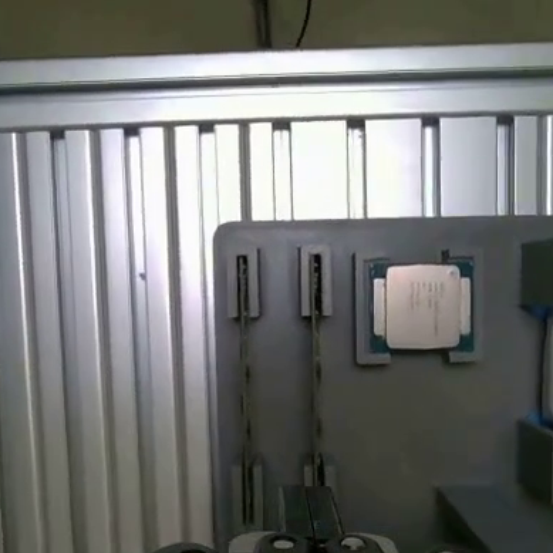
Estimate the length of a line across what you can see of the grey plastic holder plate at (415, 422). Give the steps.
True size: about 17.9 cm
Edges: (408, 552), (410, 219)
Size in pixels = sqrt((410 - 408)^2 + (552 - 219)^2) = 333 px
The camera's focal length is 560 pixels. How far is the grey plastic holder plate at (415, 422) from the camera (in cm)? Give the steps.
Depth = focal length * true size / size in pixels = 560 * 17.9 / 333 = 30.1 cm
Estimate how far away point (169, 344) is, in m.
0.307
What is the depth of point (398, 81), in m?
0.296
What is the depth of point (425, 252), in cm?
29.3
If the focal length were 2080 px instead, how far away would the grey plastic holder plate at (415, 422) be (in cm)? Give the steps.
Depth = focal length * true size / size in pixels = 2080 * 17.9 / 333 = 111.8 cm
